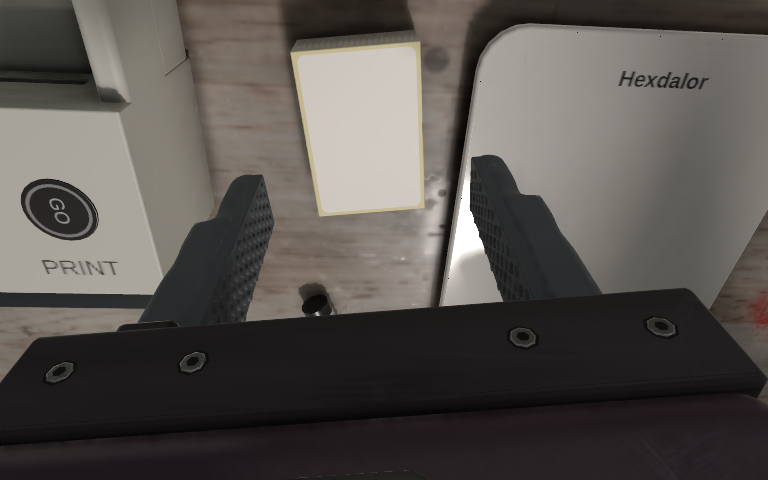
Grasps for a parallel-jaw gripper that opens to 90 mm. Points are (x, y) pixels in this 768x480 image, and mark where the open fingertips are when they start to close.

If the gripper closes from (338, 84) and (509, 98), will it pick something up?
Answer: No

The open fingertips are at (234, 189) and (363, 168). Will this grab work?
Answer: No

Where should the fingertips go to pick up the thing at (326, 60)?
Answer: [[286, 129], [442, 116]]

